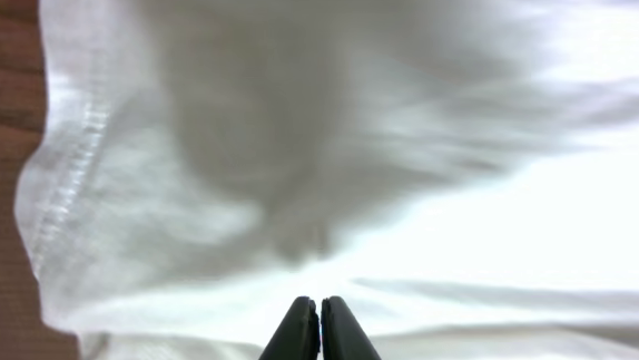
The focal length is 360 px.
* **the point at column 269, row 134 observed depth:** 13cm
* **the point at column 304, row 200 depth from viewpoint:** 13cm
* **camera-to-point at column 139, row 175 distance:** 12cm
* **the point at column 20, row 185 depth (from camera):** 12cm
